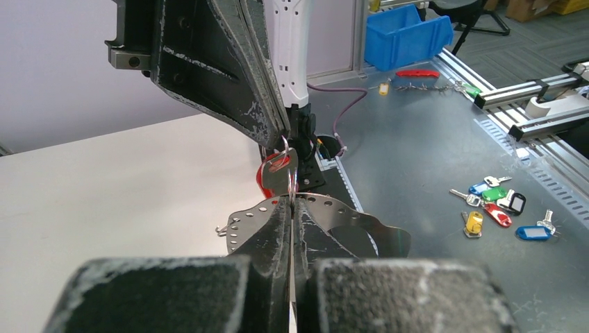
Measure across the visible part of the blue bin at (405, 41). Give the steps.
Actual size ≈ 23.6 cm
Opposite edges: (365, 46), (450, 23)
Size in pixels = √((450 - 365)² + (46 - 23)²) = 88 px
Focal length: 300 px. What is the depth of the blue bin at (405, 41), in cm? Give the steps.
Distance from the camera = focal length × actual size / size in pixels = 300 × 23.6 / 88 = 80.5 cm
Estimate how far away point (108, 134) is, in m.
0.789
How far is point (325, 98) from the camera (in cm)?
80.3
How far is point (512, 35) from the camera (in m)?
2.579
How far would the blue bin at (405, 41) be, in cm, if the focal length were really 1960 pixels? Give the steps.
Distance from the camera = focal length × actual size / size in pixels = 1960 × 23.6 / 88 = 525.6 cm
